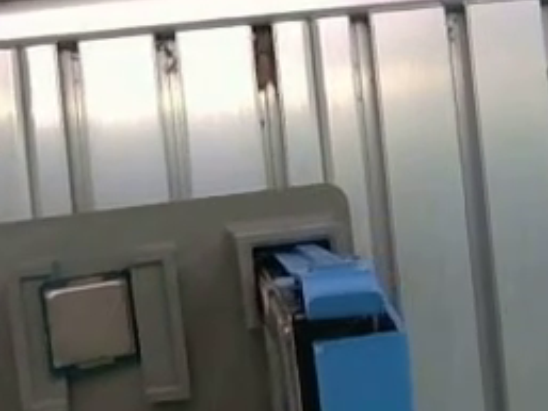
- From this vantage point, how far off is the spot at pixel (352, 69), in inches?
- Estimated at 13.8 inches.
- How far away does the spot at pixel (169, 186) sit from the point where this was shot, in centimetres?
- I'd estimate 34.4 centimetres.
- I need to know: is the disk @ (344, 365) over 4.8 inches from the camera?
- yep
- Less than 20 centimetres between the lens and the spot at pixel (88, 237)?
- nope
